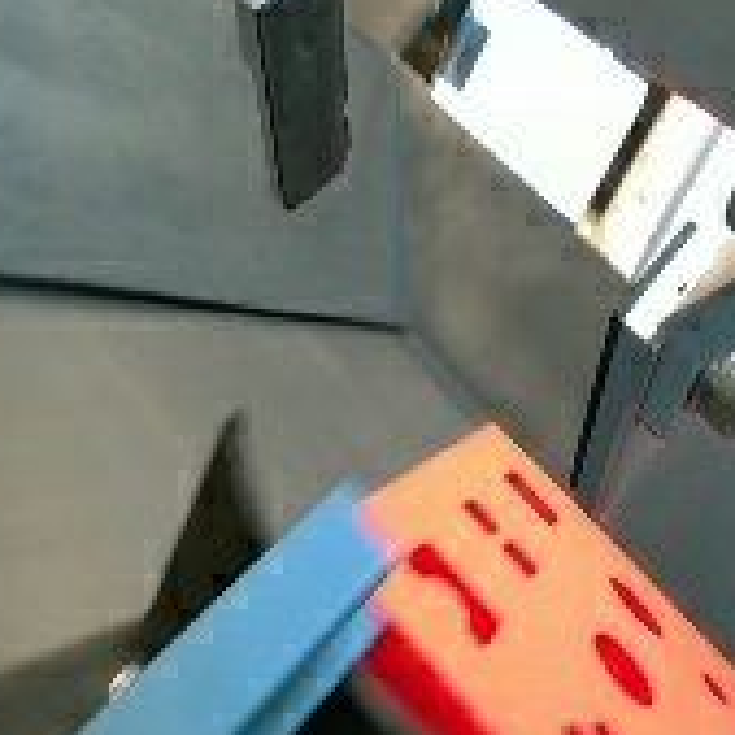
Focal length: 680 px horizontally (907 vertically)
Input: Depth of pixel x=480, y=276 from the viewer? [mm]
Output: About 633 millimeters
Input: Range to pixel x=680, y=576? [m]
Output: About 0.525 meters
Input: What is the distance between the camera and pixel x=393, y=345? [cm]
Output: About 60.3 centimeters
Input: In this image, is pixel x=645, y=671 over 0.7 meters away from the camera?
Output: No
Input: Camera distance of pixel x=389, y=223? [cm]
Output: About 64.2 centimeters
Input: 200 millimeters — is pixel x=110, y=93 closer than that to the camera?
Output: No
